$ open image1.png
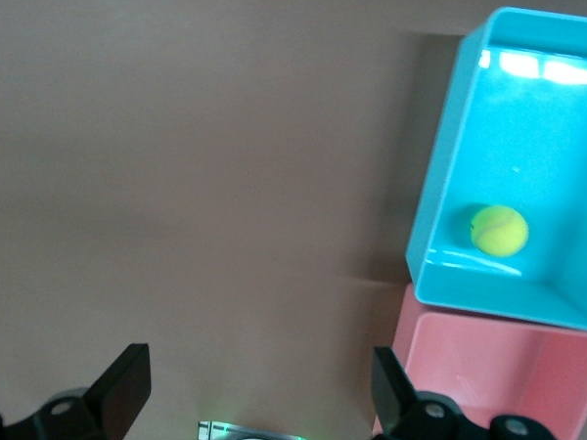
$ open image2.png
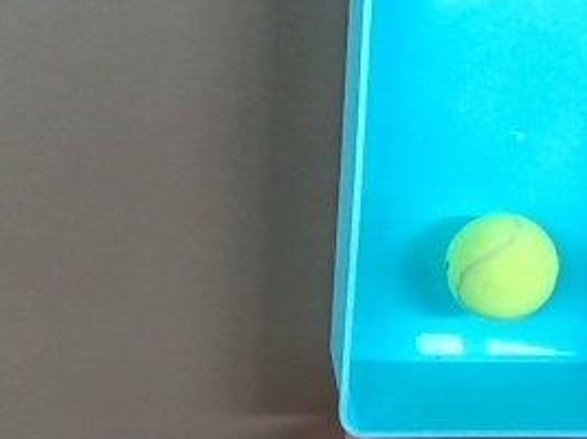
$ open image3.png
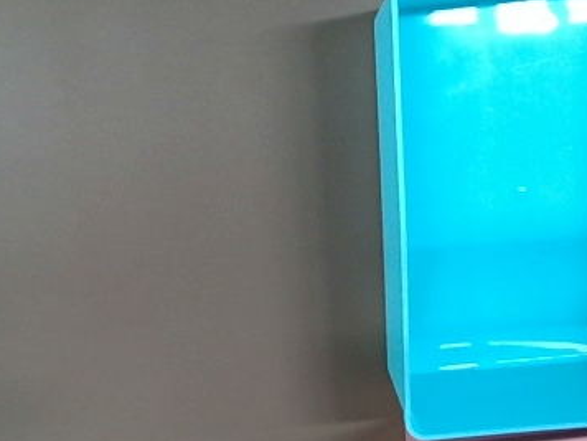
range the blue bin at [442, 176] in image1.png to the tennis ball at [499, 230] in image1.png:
113 millimeters
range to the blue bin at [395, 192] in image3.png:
455 millimeters
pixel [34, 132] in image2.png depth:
518 millimeters
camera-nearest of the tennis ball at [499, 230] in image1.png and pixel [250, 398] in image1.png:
The tennis ball at [499, 230] in image1.png
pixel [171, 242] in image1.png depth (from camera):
553 millimeters
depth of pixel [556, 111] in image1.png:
465 millimeters
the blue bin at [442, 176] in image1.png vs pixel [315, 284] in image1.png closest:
The blue bin at [442, 176] in image1.png
